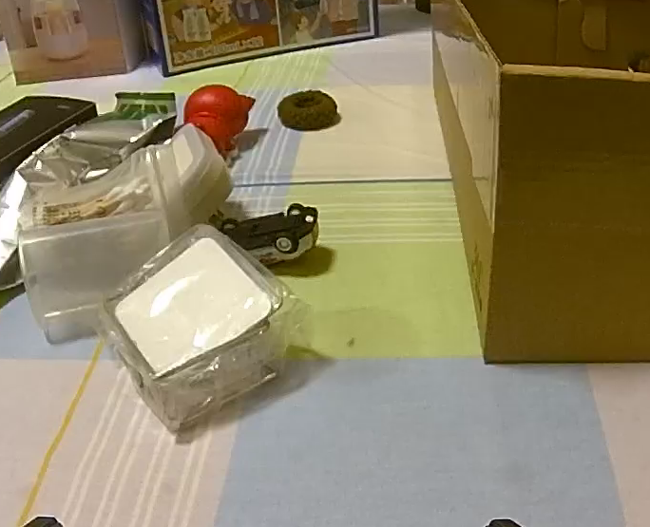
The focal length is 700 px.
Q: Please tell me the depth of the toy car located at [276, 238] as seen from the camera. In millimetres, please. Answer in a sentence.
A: The distance between the lens and the toy car located at [276, 238] is 353 millimetres.
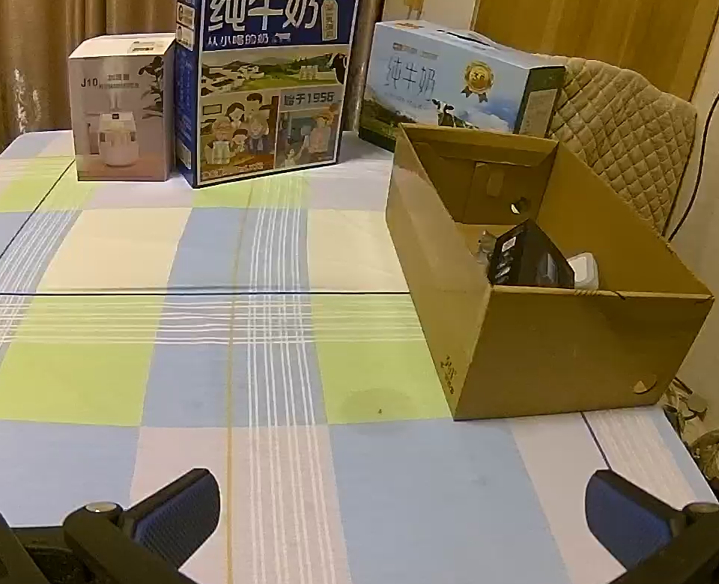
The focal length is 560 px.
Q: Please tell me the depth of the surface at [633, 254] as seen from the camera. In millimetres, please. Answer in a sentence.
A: The distance between the lens and the surface at [633, 254] is 510 millimetres.
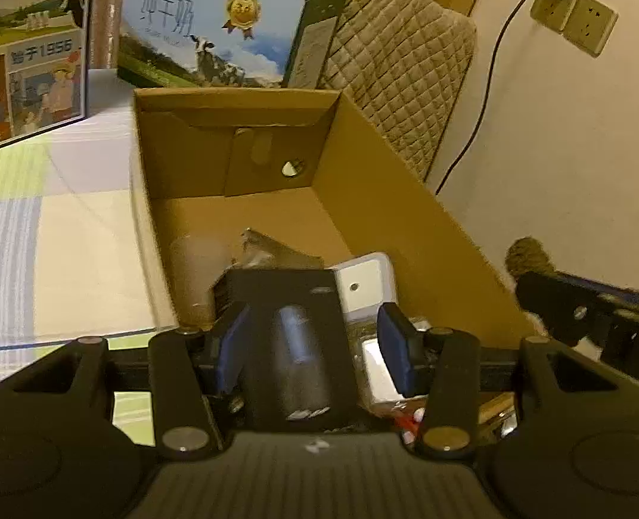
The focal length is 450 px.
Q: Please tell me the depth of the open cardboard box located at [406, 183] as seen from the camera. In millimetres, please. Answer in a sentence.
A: The distance between the lens and the open cardboard box located at [406, 183] is 359 millimetres.
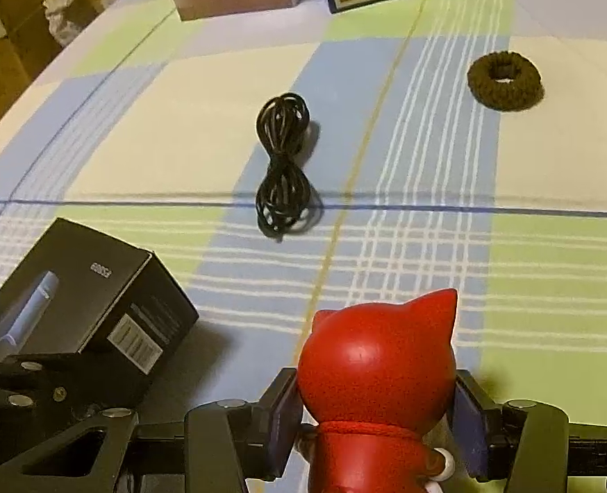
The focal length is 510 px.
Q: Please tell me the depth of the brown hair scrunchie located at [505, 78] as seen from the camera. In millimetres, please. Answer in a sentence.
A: The distance between the lens and the brown hair scrunchie located at [505, 78] is 295 millimetres.
